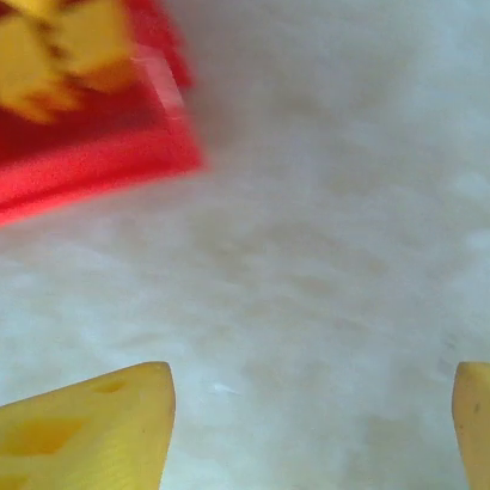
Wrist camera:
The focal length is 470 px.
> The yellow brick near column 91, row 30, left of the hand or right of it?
left
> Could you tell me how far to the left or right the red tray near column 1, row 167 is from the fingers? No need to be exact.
left by 5 in
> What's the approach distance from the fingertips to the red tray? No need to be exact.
5 in
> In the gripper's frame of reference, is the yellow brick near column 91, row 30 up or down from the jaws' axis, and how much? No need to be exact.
up by 2 in
